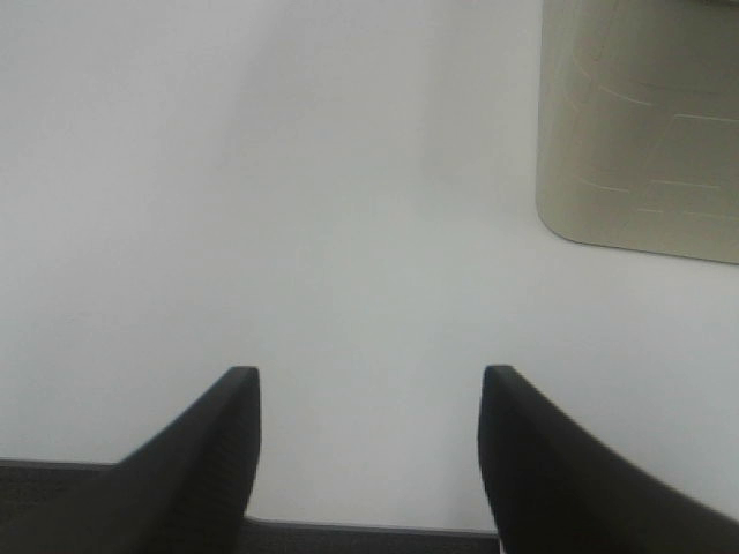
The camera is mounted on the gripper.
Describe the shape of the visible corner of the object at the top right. The corner is smoothly rounded.
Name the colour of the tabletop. White or light grey
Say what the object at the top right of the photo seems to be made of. Plastic
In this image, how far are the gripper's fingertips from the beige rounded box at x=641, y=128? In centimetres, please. 22.5 cm
